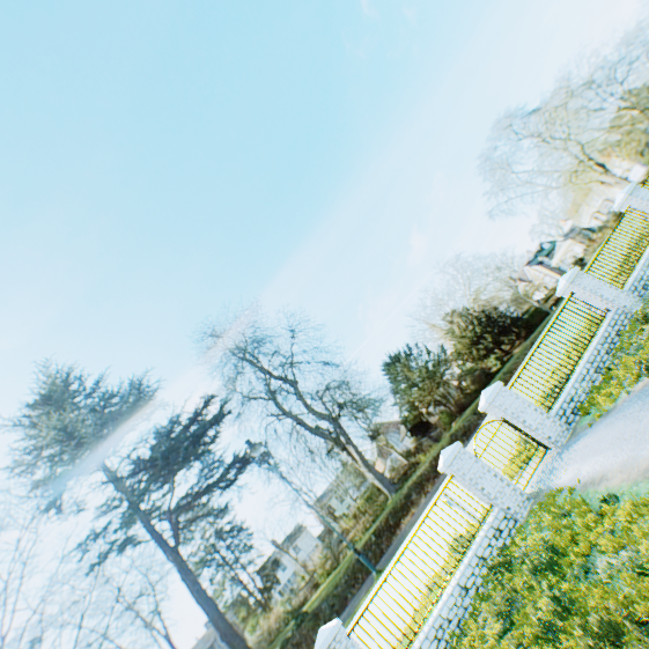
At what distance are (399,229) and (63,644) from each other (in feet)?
255

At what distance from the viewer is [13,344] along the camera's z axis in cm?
5475

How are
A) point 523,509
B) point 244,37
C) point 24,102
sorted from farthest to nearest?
point 244,37 → point 24,102 → point 523,509

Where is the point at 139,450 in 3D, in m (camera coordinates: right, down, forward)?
(-29.95, 20.44, 59.87)

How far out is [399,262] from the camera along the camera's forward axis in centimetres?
6872

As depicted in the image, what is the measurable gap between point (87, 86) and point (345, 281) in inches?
1936

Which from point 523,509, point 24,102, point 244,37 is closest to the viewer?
point 523,509

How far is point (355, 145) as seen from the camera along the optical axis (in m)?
65.1

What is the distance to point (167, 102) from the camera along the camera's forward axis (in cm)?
5914

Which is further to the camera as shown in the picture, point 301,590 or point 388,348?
point 388,348

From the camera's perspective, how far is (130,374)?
203ft

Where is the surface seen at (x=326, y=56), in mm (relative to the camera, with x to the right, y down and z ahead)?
(406, -42773, 59787)

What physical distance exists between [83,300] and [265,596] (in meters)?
54.2

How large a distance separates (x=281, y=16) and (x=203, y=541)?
81903 millimetres

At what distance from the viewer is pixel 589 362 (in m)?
11.6

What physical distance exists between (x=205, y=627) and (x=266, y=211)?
216 feet

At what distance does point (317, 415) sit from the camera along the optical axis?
67.3 metres

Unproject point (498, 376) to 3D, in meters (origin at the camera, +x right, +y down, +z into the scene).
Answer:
(30.15, 9.05, 63.85)

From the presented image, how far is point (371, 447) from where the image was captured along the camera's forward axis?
215 feet

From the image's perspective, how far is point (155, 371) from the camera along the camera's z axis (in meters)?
63.5

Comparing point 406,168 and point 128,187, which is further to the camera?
point 406,168

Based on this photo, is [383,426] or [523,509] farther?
[383,426]

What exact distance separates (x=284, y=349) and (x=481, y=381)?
35.9m
